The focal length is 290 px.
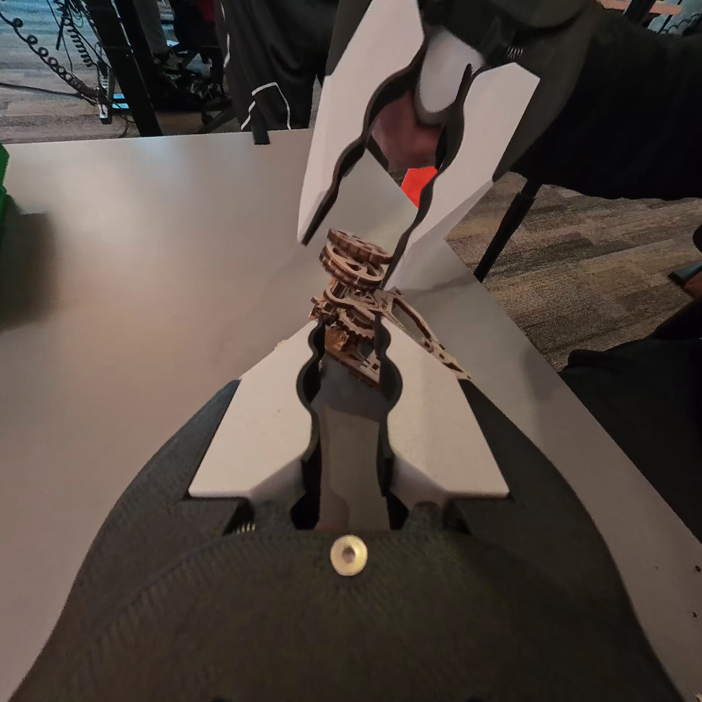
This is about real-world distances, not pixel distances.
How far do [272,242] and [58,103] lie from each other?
9.153 feet

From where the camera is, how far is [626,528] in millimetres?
164

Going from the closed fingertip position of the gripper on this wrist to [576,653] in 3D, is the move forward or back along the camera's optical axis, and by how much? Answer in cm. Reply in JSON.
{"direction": "back", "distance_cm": 11.2}

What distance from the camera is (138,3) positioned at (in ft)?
5.674

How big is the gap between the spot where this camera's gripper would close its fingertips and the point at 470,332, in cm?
12.5

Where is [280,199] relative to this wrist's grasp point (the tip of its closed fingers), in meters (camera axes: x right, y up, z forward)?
(-0.074, 0.144, 0.158)

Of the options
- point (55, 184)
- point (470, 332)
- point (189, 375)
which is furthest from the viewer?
point (55, 184)

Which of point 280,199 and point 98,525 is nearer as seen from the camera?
point 98,525

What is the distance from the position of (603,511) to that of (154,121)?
1745 millimetres

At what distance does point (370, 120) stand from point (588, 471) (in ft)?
0.744

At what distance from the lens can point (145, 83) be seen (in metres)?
1.841

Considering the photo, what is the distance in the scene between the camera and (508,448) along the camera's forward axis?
72mm

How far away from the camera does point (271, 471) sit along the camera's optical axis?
6.6cm

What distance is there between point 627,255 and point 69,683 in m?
2.168

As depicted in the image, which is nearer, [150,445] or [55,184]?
[150,445]

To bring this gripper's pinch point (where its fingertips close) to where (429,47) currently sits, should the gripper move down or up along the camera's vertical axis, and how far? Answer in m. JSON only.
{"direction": "up", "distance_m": 0.122}

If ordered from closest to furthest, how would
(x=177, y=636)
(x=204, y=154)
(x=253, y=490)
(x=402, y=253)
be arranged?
(x=177, y=636) < (x=253, y=490) < (x=402, y=253) < (x=204, y=154)

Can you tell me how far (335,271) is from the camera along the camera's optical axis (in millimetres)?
132

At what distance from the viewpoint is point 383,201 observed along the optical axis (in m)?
0.327

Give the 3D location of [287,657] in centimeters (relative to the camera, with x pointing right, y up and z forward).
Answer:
(-0.8, -4.1, 3.9)

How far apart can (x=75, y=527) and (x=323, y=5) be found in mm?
947

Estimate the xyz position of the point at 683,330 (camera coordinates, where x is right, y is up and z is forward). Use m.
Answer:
(0.407, 0.025, 0.360)

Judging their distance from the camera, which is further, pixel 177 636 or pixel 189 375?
pixel 189 375

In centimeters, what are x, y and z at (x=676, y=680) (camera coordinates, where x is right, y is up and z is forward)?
(14.5, -14.6, 13.1)

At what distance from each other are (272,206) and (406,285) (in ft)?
0.539

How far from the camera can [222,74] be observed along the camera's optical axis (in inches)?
60.44

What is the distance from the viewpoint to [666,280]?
1440mm
